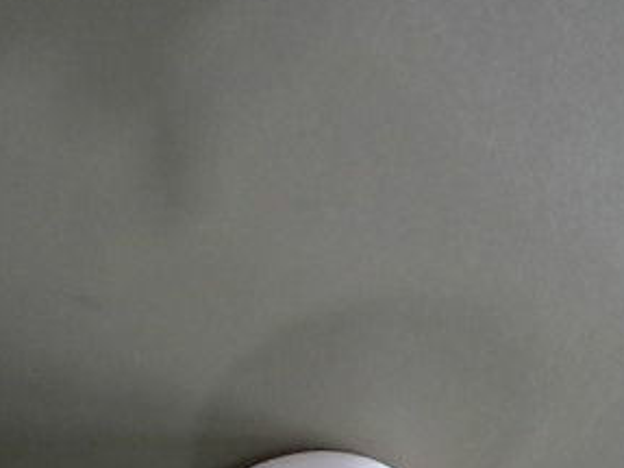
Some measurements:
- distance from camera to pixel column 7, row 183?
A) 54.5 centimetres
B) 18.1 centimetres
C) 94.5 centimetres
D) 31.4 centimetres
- B) 18.1 centimetres
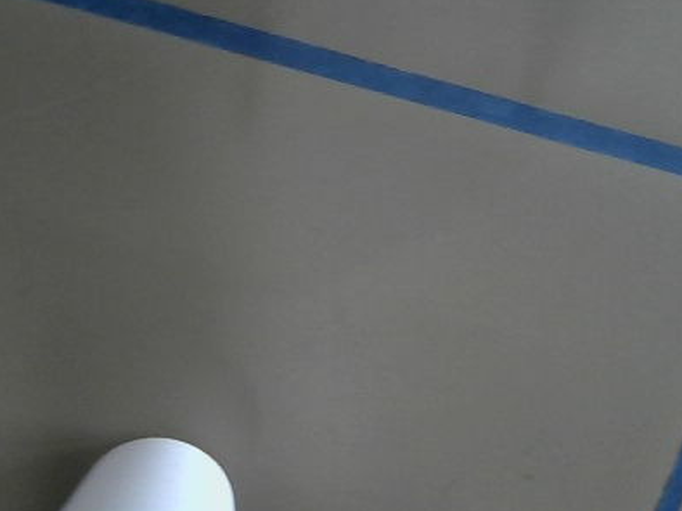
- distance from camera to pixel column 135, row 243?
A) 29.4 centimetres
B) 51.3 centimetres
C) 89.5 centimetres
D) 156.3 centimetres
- A) 29.4 centimetres
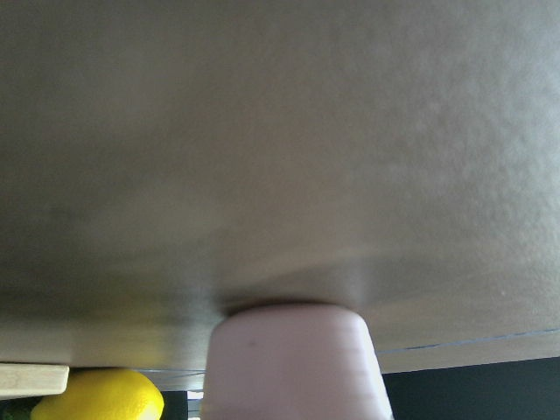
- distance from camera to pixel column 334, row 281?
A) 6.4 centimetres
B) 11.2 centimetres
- B) 11.2 centimetres
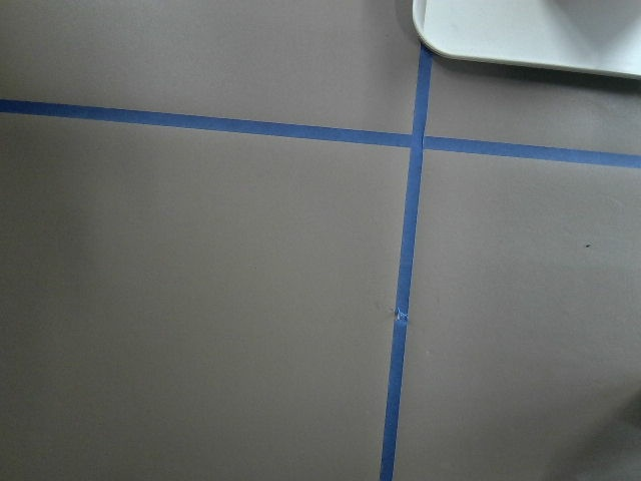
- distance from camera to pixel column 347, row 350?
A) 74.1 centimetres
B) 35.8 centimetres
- B) 35.8 centimetres
